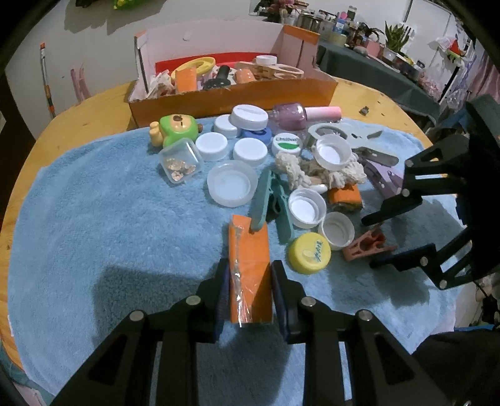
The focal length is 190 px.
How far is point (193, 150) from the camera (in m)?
0.152
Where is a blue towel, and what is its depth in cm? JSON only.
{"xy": [108, 240], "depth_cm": 12.6}
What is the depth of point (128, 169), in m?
0.158
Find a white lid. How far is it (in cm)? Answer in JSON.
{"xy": [250, 117], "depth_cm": 17.3}
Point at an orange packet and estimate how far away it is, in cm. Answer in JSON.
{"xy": [250, 298], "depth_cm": 10.7}
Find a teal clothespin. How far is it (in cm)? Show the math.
Location: (269, 205)
Opposite edges: (252, 206), (287, 206)
Apparent size = 287 - 252 = 35 px
True size ≈ 2.6 cm
Distance = focal length × true size / apparent size = 190 × 2.6 / 35 = 14.1 cm
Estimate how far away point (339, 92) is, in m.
0.309
